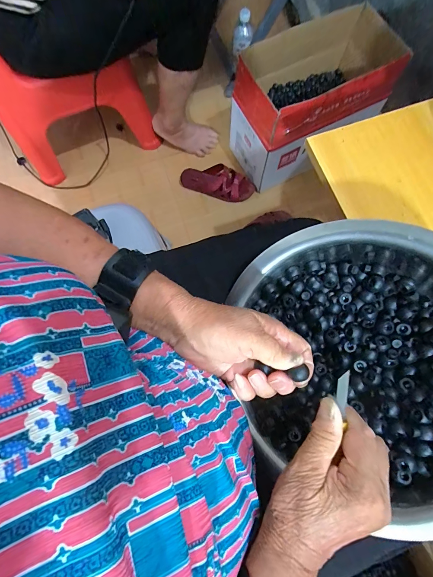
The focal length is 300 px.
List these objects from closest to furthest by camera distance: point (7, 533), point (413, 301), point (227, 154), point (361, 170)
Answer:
1. point (7, 533)
2. point (413, 301)
3. point (361, 170)
4. point (227, 154)

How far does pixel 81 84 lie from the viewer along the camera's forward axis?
71.4 centimetres

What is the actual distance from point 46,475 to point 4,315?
2.98 inches

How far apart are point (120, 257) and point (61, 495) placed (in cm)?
17.7

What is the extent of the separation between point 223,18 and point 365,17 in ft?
2.072

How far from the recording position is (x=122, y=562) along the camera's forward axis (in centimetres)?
13.0

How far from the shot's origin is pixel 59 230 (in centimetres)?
25.5

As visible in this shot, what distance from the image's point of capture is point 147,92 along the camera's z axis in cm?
113.0

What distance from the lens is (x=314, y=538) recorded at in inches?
8.65

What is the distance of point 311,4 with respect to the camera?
1187mm

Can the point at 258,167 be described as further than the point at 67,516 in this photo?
Yes

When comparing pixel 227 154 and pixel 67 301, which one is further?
pixel 227 154

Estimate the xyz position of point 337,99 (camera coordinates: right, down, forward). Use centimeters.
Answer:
(29.0, -45.6, 71.1)

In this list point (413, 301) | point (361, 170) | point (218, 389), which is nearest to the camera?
point (218, 389)

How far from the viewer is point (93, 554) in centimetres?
12.4

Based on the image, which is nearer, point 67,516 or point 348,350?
point 67,516

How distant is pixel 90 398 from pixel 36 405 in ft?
0.095

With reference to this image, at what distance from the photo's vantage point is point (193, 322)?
0.816 feet

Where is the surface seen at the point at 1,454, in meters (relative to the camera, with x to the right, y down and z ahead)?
(-0.088, 0.068, 0.121)

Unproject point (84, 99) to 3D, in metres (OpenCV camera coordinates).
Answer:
(-0.337, -0.485, 0.752)

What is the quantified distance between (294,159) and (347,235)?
65.1cm

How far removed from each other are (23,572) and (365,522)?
212 mm

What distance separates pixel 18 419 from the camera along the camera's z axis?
12.9cm
